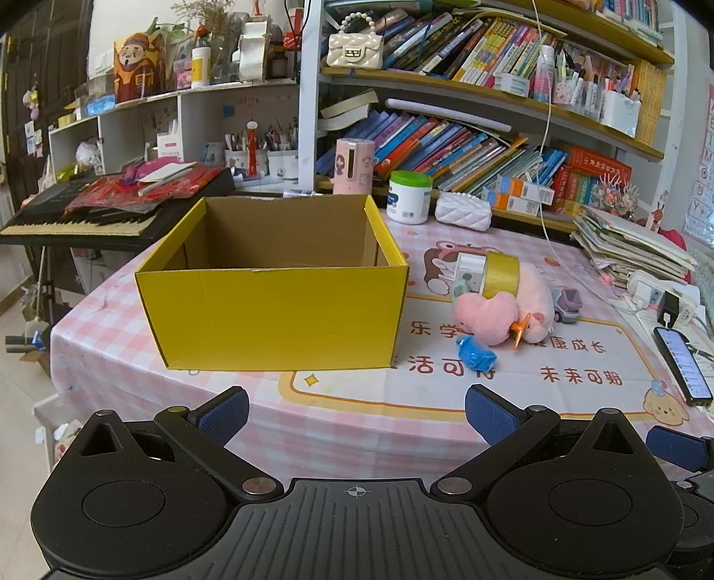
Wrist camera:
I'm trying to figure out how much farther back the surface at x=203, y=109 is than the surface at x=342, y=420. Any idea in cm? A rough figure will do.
56 cm
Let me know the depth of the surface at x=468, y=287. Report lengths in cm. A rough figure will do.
46 cm
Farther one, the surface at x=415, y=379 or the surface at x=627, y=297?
the surface at x=627, y=297
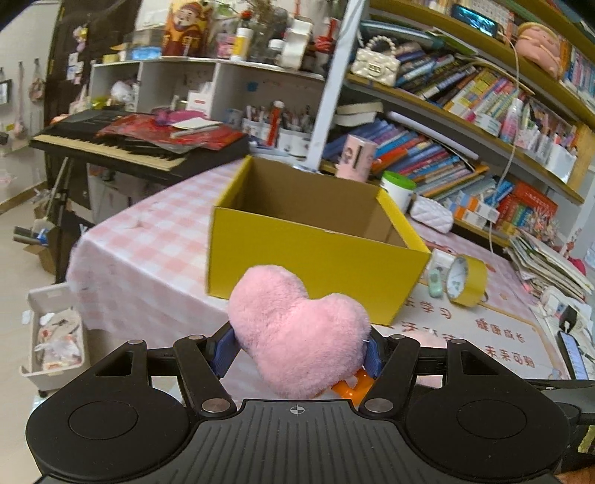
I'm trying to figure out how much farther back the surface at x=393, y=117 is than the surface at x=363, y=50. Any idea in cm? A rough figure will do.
11 cm
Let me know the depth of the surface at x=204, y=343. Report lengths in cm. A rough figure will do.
10 cm
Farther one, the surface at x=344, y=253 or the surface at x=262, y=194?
the surface at x=262, y=194
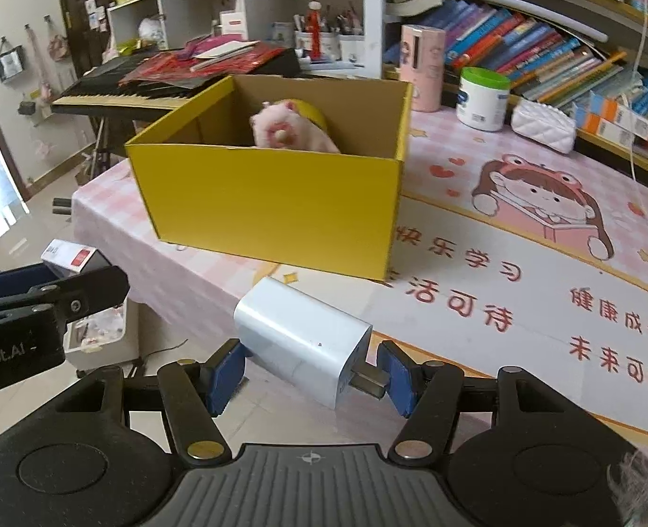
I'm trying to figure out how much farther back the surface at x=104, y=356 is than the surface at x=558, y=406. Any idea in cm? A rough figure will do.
92 cm
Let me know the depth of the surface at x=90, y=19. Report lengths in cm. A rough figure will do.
144 cm
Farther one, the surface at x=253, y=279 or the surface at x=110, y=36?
the surface at x=110, y=36
